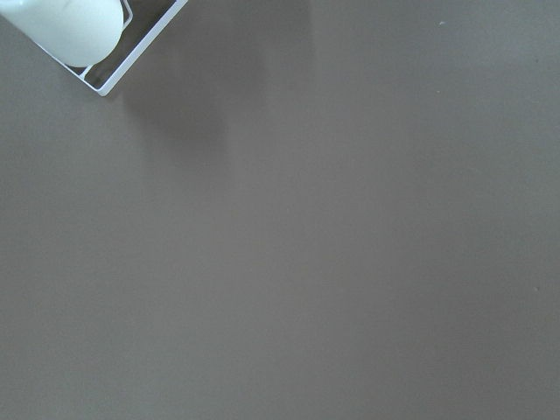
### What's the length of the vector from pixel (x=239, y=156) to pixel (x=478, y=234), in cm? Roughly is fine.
That's roughly 26 centimeters.

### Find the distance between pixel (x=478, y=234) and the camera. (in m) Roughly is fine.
That's 0.42 meters.

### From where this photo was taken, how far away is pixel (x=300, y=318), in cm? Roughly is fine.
Roughly 41 centimeters.

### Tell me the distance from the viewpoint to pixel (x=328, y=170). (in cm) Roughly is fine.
Estimated at 42 centimeters.

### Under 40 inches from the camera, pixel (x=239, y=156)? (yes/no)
yes

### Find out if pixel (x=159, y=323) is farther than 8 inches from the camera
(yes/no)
yes

